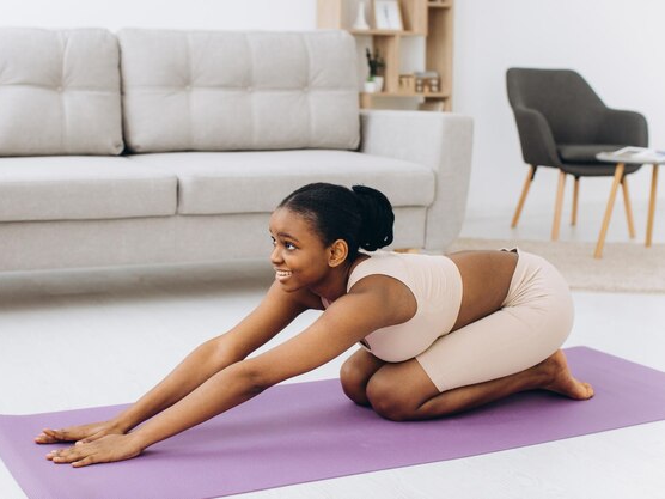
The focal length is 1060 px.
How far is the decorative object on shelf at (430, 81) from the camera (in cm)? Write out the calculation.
Opposite edges: (430, 70), (430, 93)
Physical size ≈ 11.2 cm
Size in pixels = 93 - 70 = 23 px
Depth = focal length · physical size / size in pixels = 1060 · 11.2 / 23 = 516.2 cm
